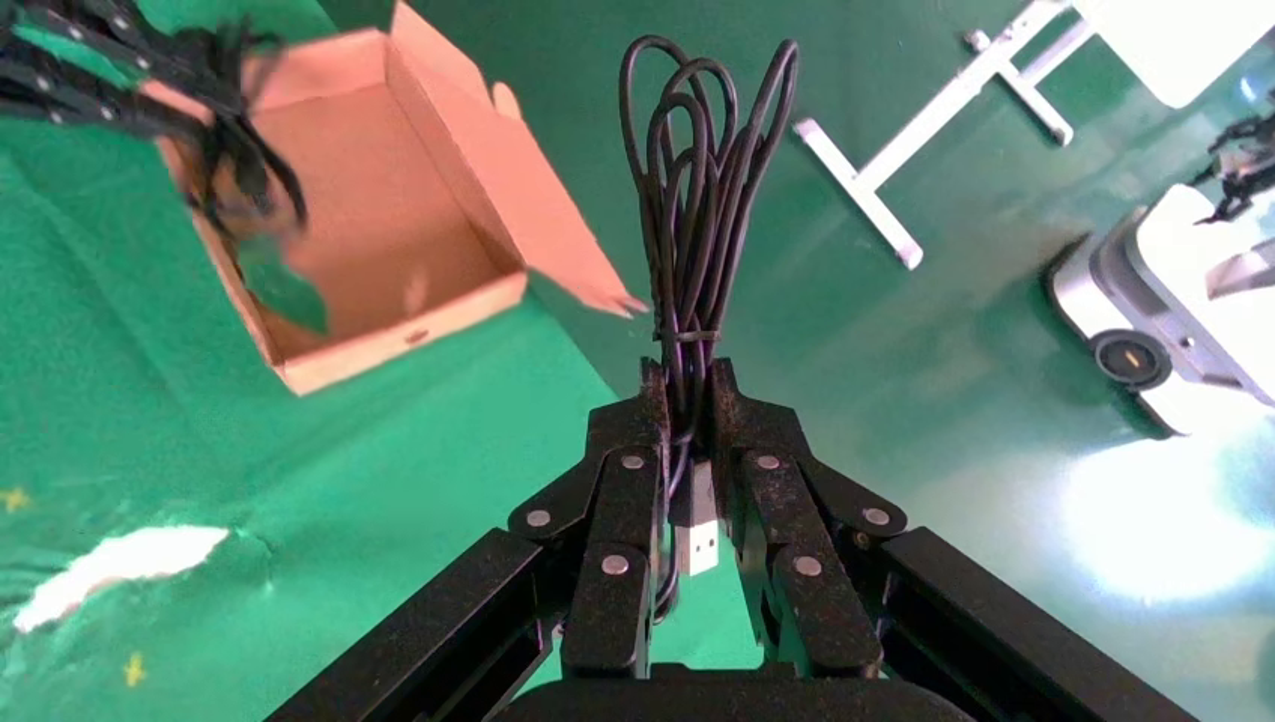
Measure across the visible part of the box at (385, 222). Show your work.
Real span ≈ 25.2 cm
Opposite edges: (284, 56), (453, 332)
Apparent span = √((453 − 284)² + (332 − 56)²) = 324 px
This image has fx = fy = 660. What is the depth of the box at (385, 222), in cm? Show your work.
Depth = focal length × real span / apparent span = 660 × 25.2 / 324 = 51.3 cm
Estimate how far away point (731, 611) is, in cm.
50.3
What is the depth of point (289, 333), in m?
0.472
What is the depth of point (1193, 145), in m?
2.387
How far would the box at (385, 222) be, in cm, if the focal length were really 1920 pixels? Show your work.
Depth = focal length × real span / apparent span = 1920 × 25.2 / 324 = 149.3 cm
